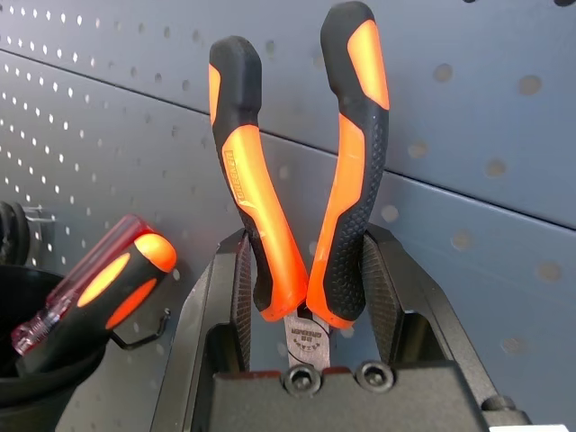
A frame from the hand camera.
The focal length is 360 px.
Input: When you look at this photo, can you tell me which of the two, point (267, 131) or point (479, 391), is positioned farther away from the camera that took it?
Output: It would be point (267, 131).
Input: Out of point (368, 236) and point (319, 211), which is closer in?
Output: Point (368, 236).
Input: Quick check: how far is point (400, 264) from point (343, 339)?
Output: 3 in
